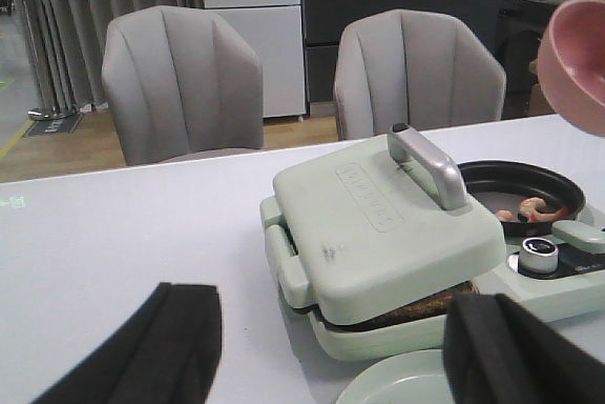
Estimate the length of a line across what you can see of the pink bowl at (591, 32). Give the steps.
True span: about 12.0 cm
Edge pixels: (604, 0), (604, 136)
Apparent span = 136 - 0 = 136 px
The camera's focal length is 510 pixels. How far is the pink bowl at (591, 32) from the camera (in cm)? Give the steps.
Depth = focal length * true span / apparent span = 510 * 12.0 / 136 = 45.0 cm
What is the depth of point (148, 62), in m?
1.620
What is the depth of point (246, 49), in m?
1.675
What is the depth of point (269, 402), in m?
0.427
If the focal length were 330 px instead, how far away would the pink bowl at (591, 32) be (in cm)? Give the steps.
Depth = focal length * true span / apparent span = 330 * 12.0 / 136 = 29.1 cm
